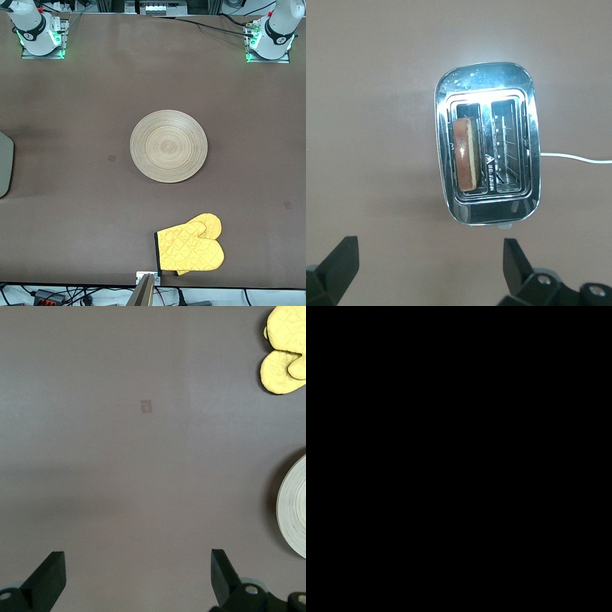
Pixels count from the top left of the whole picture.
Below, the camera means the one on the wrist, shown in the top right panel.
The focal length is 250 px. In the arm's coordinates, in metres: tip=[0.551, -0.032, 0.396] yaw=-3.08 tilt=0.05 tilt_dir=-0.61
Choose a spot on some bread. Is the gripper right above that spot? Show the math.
Bread: at (465, 153)
Spot straight below the gripper: (447, 180)
Gap right in the image ~ 0.027 m
Gap up in the image ~ 0.046 m
Image right, in the arm's axes = (cos(yaw), sin(yaw)) = (cos(-3.08), sin(-3.08)) = (-0.998, -0.062)
Image up, in the arm's axes = (-sin(yaw), cos(yaw)) = (0.062, -0.998)
Move = gap right * image right + gap up * image up = 0.027 * (-0.998, -0.062) + 0.046 * (0.062, -0.998) = (-0.024, -0.048) m
New position = tip + move = (0.551, -0.032) + (-0.024, -0.048) = (0.527, -0.080) m
Length of the move = sqrt((-0.024)**2 + (-0.048)**2) = 0.054 m
Lined up (within 0.02 m)? 0.054 >= 0.02, so no
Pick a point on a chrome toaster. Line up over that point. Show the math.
Chrome toaster: at (486, 76)
Spot straight below the gripper: (447, 180)
Gap right in the image ~ 0.059 m
Gap up in the image ~ 0.156 m
Image right, in the arm's axes = (cos(yaw), sin(yaw)) = (cos(-3.08), sin(-3.08)) = (-0.998, -0.062)
Image up, in the arm's axes = (-sin(yaw), cos(yaw)) = (0.062, -0.998)
Move = gap right * image right + gap up * image up = 0.059 * (-0.998, -0.062) + 0.156 * (0.062, -0.998) = (-0.049, -0.159) m
New position = tip + move = (0.551, -0.032) + (-0.049, -0.159) = (0.502, -0.191) m
Length of the move = sqrt((-0.049)**2 + (-0.159)**2) = 0.166 m
Already lined up (within 0.02 m)? 0.166 >= 0.02, so no
